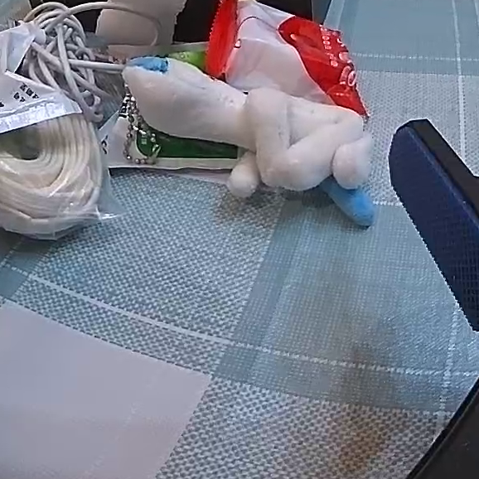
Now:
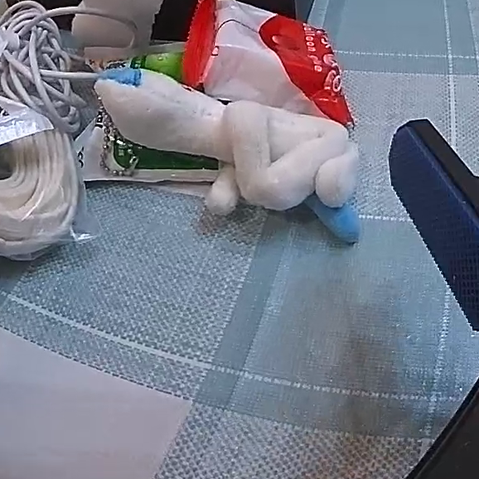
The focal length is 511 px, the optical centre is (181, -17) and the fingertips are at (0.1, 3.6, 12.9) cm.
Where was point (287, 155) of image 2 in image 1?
[307, 138]
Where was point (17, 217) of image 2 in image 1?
[45, 194]
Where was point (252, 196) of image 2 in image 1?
[272, 178]
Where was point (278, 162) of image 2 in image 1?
[298, 143]
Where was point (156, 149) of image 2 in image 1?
[178, 137]
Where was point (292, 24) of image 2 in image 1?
[310, 25]
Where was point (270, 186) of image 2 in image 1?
[291, 166]
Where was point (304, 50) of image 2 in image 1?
[321, 47]
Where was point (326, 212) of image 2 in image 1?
[343, 195]
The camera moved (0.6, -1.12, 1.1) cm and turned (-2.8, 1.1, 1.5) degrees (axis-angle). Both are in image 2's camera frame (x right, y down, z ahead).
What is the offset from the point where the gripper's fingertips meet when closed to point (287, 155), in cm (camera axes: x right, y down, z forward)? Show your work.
In image 1: (307, 138)
Lens distortion: significant, but it mostly cancels in the depth
Without the rotation = (307, 138) rotated by (2.8, -1.1, -1.5) degrees = (299, 107)
Shift in y = 107 - 155 = -48 px
Pixels from centre = 107 - (-17) = 124 px
Depth = (focal length * move down - pixels from centre * move ahead) / shift = (511 * (-1.12) - 124 * 1.1) / (-48) = (-572.32 - 136.4) / (-48) = -708.72 / (-48) = 14.8 cm
Right of the camera: about 3.3 cm
Down from the camera: about 5.3 cm
Offset = (right, down, depth) - fingertips = (3.3, 5.3, 14.8) - (0.1, 3.6, 12.9) = (3.2, 1.7, 1.9) cm
Would closing now pinch that exact spot? no
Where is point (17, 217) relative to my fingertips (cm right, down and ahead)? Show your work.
In image 1: (45, 194)
Lens distortion: too large to triangulate
Depth: about 14.2 cm
Right of the camera: about -5.1 cm
Down from the camera: about 7.3 cm
Offset = (right, down, depth) - fingertips = (-5.1, 7.3, 14.2) - (0.1, 3.6, 12.9) = (-5.2, 3.7, 1.3) cm
Would closing now pinch that exact spot? no
